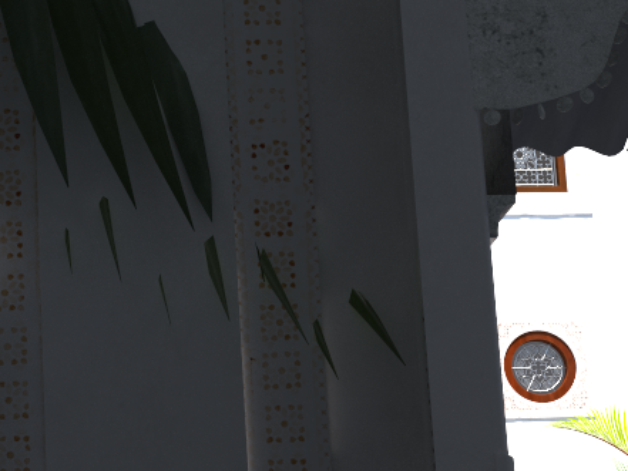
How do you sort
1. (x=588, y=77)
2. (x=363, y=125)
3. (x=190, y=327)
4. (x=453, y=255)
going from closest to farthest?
(x=453, y=255)
(x=588, y=77)
(x=190, y=327)
(x=363, y=125)

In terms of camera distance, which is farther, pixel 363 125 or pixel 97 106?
pixel 363 125

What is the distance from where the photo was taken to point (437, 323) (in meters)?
1.38

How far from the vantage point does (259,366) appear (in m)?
1.63

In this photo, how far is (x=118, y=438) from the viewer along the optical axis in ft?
5.08

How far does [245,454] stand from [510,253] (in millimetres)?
5508

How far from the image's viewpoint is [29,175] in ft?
5.47

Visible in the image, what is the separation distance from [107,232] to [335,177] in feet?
1.07

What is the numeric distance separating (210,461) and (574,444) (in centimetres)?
534

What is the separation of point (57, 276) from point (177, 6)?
41cm

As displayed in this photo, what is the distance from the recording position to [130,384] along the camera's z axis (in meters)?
1.58

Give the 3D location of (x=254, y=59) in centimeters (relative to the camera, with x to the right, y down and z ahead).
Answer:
(-8, -23, 179)

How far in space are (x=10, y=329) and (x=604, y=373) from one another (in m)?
5.59

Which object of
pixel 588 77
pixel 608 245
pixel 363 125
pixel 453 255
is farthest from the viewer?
pixel 608 245

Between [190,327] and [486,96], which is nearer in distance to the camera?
[486,96]

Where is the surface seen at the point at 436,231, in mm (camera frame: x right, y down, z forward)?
(131, -2, 1421)

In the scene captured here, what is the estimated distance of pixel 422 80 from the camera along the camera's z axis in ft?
4.87

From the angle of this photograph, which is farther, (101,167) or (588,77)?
(101,167)

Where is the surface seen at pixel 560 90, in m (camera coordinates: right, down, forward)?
(0.27, -0.15, 1.51)

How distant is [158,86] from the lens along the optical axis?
1733 millimetres

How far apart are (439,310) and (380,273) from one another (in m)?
0.34

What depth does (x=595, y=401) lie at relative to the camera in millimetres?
6726

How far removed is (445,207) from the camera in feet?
4.70
